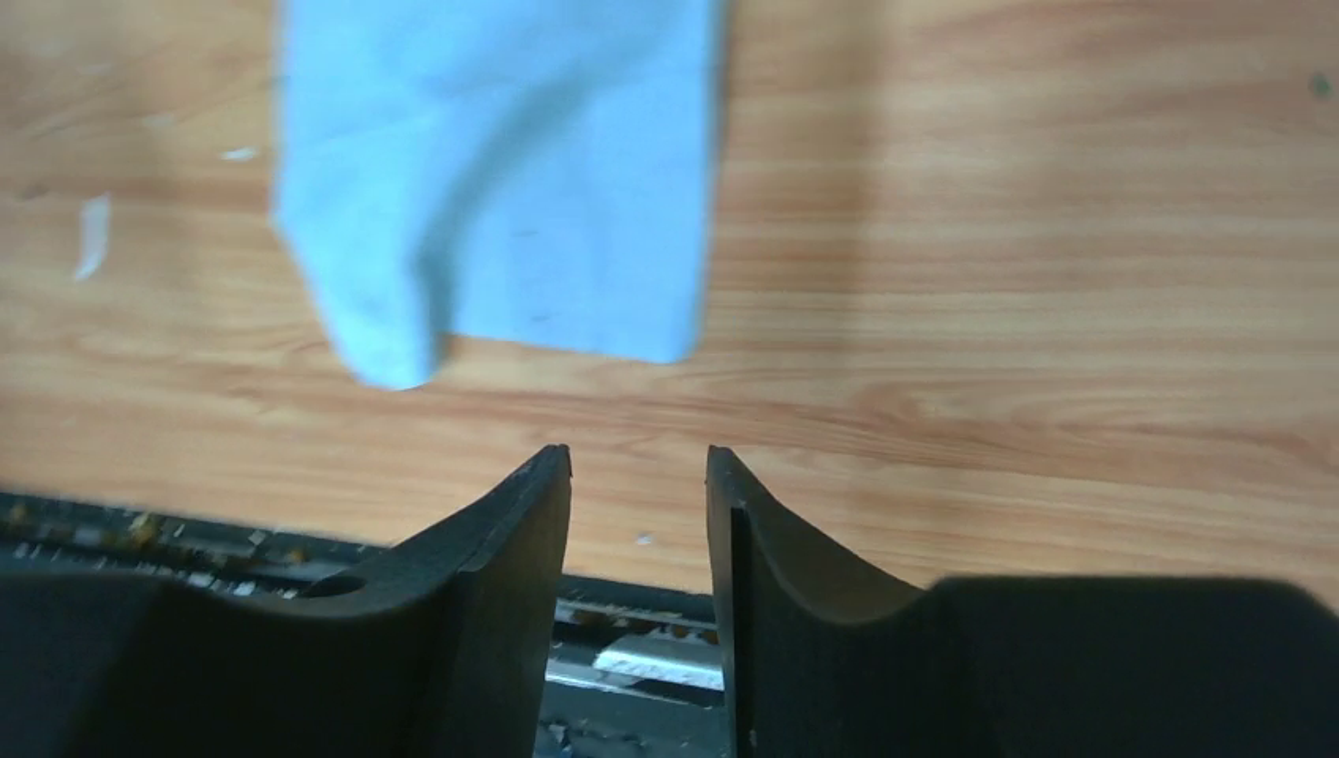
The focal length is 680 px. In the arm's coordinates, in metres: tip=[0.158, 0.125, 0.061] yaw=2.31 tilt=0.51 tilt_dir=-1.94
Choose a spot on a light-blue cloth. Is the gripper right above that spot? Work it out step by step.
Light-blue cloth: at (499, 122)
Going straight down, the gripper lands at: (681, 384)
Offset right in the image ~ -0.046 m
Offset up in the image ~ 0.068 m
Image right, in the arm's axes = (cos(yaw), sin(yaw)) = (cos(2.31), sin(2.31)) = (-0.674, 0.739)
Image up, in the arm's axes = (-sin(yaw), cos(yaw)) = (-0.739, -0.674)
Move = offset right * image right + offset up * image up = -0.046 * (-0.674, 0.739) + 0.068 * (-0.739, -0.674) = (-0.019, -0.080) m
Goal = tip + move = (0.158, 0.125) + (-0.019, -0.080) = (0.139, 0.045) m
Length of the move = sqrt((-0.019)**2 + (-0.080)**2) = 0.082 m
Lined up (within 0.02 m)? 0.082 >= 0.02, so no
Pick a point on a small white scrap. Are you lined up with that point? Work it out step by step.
Small white scrap: at (95, 217)
Going straight down, the gripper lands at: (681, 384)
Offset right in the image ~ -0.189 m
Offset up in the image ~ 0.038 m
Image right, in the arm's axes = (cos(yaw), sin(yaw)) = (cos(2.31), sin(2.31)) = (-0.674, 0.739)
Image up, in the arm's axes = (-sin(yaw), cos(yaw)) = (-0.739, -0.674)
Move = offset right * image right + offset up * image up = -0.189 * (-0.674, 0.739) + 0.038 * (-0.739, -0.674) = (0.099, -0.165) m
Goal = tip + move = (0.158, 0.125) + (0.099, -0.165) = (0.257, -0.040) m
Length of the move = sqrt(0.099**2 + (-0.165)**2) = 0.192 m
Lined up (within 0.02 m)? 0.192 >= 0.02, so no
